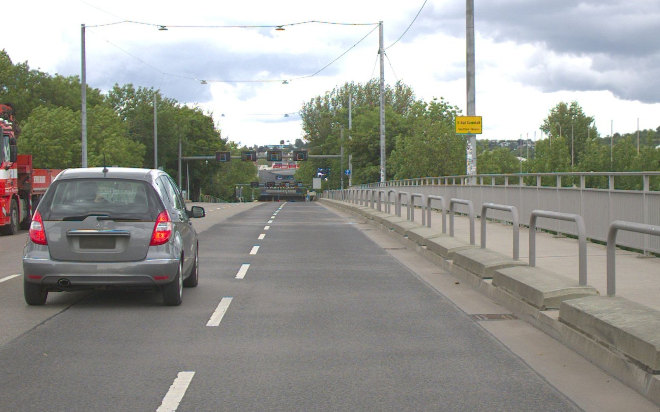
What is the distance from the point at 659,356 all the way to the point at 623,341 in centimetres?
105

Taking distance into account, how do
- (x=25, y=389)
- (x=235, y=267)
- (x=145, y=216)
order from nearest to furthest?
(x=25, y=389)
(x=145, y=216)
(x=235, y=267)

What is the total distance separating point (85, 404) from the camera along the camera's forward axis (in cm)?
892

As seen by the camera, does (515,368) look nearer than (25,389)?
No

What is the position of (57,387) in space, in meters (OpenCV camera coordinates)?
(-1.98, 1.31, 9.67)

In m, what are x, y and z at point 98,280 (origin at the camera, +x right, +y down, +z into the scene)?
(-2.41, 0.77, 13.85)

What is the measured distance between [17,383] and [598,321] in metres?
4.78

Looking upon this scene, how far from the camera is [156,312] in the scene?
14.9 m

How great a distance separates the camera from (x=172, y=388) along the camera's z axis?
975 centimetres

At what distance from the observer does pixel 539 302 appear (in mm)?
13787

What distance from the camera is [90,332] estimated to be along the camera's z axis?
42.5 feet

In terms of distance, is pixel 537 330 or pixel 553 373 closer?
pixel 553 373

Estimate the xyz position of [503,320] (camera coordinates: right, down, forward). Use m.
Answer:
(1.87, 1.23, 14.28)

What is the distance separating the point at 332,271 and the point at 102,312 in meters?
7.26

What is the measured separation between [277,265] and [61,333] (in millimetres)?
10518

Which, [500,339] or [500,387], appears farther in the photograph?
[500,339]

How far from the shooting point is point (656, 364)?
30.1ft

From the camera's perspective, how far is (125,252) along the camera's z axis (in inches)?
545

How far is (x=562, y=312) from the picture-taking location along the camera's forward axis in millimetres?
13031

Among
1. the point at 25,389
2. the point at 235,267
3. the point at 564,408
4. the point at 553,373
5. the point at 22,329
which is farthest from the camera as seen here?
the point at 235,267

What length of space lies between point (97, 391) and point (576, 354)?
4.36 metres

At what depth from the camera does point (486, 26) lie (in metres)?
44.0

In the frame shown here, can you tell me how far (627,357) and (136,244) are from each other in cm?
588
